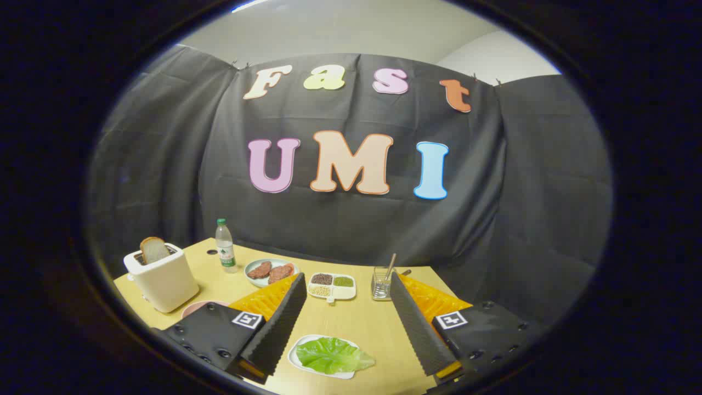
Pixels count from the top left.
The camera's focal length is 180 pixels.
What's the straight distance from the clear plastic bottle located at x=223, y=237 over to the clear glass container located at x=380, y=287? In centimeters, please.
Approx. 55.3 centimetres.
